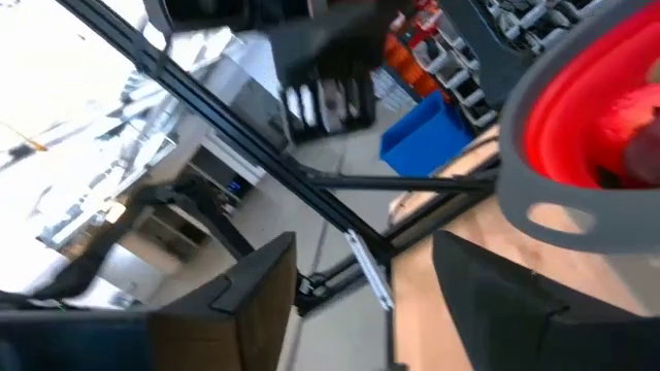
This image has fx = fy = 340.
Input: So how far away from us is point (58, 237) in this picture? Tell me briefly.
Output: In camera coordinates, point (58, 237) has a depth of 4.256 m.
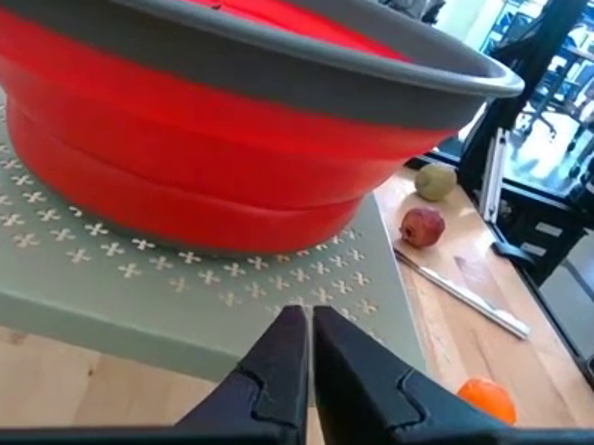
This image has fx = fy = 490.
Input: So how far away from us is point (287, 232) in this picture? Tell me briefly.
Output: In camera coordinates, point (287, 232) has a depth of 0.157 m.
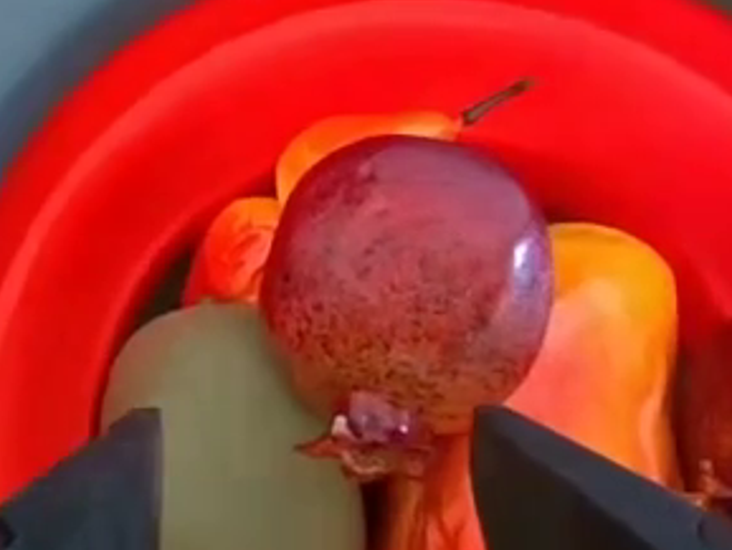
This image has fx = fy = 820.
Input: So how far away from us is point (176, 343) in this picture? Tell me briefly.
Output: In camera coordinates, point (176, 343) has a depth of 0.145 m.
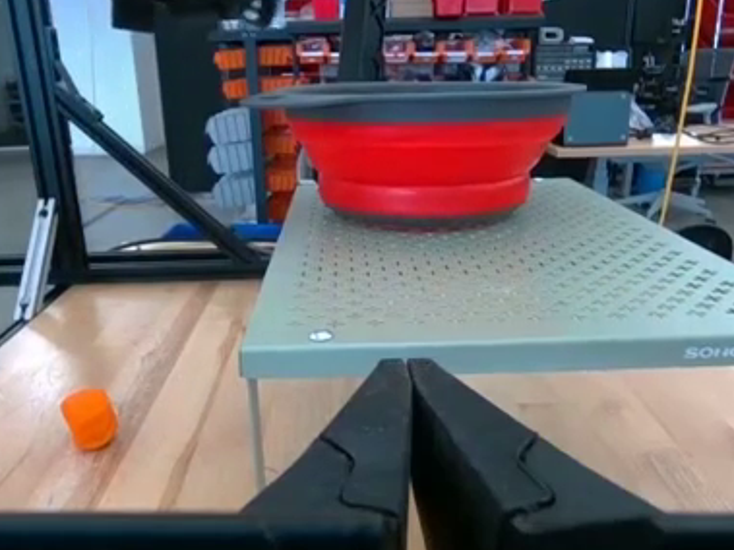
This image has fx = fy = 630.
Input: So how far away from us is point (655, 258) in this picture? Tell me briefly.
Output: In camera coordinates, point (655, 258) has a depth of 0.317 m.
